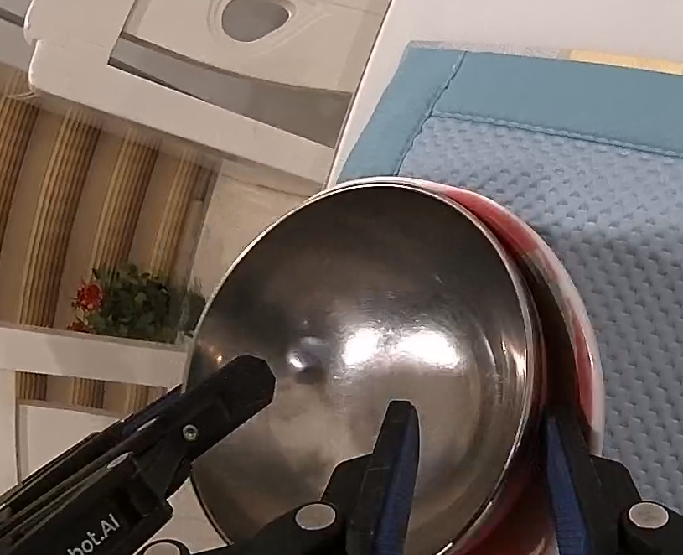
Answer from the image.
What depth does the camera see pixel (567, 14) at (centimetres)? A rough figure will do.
Estimated at 17 centimetres.
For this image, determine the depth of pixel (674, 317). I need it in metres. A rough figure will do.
I'd estimate 0.12 metres.
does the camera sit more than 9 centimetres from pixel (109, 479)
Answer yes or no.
Yes.
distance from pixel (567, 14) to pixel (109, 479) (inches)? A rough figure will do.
Straight line: 9 inches.
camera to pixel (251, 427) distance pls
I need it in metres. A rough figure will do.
It's about 0.17 metres away.
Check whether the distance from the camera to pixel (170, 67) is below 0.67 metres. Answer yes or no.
Yes.
